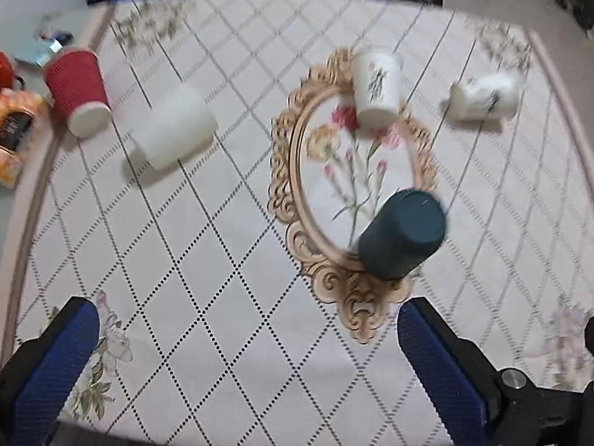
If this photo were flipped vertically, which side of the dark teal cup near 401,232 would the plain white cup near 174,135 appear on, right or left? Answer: left
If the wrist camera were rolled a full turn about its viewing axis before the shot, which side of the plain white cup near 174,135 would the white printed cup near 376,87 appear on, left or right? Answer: right
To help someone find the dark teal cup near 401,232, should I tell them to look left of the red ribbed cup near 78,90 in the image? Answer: no
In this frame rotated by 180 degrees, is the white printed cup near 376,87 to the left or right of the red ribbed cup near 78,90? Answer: left
